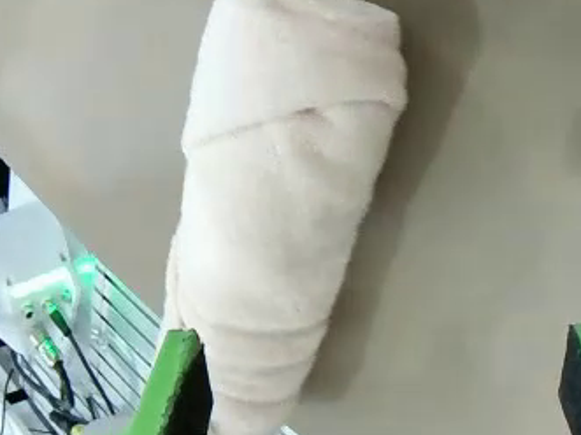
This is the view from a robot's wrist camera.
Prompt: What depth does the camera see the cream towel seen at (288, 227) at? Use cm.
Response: 23.4 cm

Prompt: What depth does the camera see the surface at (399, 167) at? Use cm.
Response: 26.4 cm

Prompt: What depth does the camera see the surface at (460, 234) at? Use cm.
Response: 24.9 cm

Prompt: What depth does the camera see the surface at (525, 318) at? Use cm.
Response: 23.6 cm

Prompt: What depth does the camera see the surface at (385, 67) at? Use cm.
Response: 22.3 cm

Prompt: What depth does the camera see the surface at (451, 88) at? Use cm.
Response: 24.0 cm

